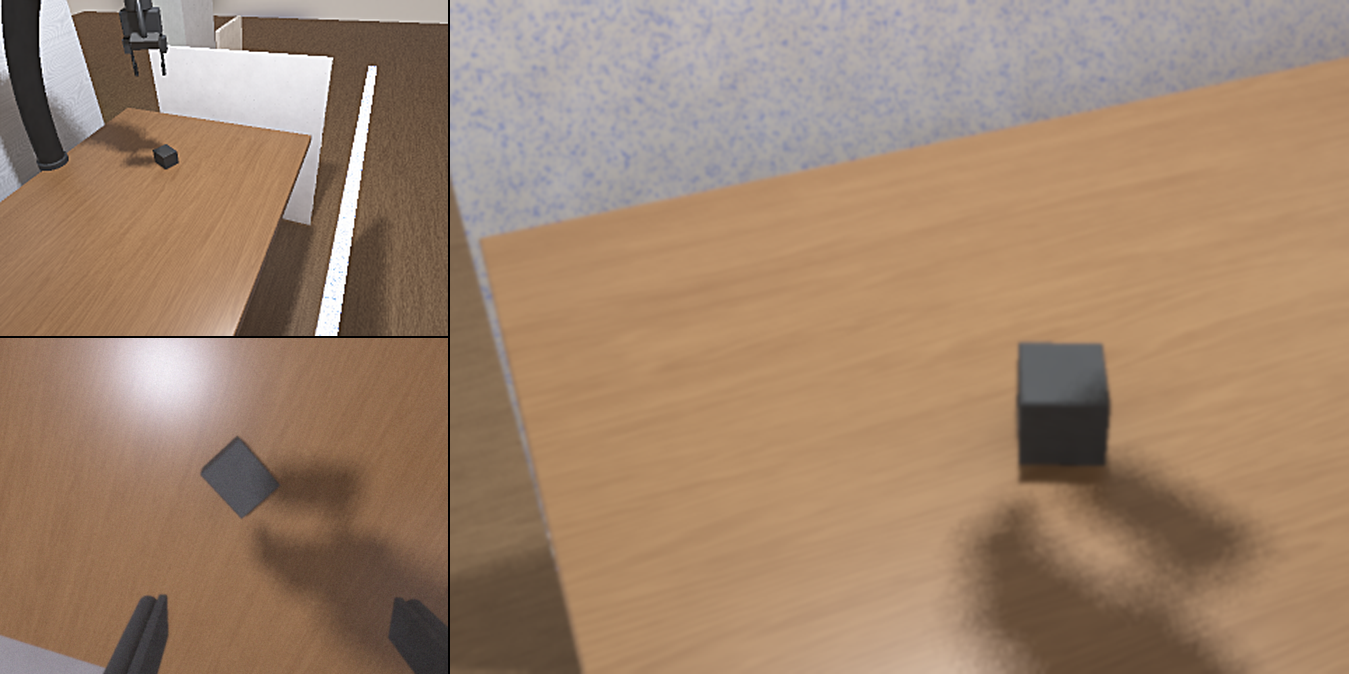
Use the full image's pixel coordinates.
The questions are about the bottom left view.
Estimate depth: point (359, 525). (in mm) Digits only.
382

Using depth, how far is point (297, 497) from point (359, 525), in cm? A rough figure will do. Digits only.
8

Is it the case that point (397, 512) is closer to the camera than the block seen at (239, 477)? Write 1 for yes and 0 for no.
0

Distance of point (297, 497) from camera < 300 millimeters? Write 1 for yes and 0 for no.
0

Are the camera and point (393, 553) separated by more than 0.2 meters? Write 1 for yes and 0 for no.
1

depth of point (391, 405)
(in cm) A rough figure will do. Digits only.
35

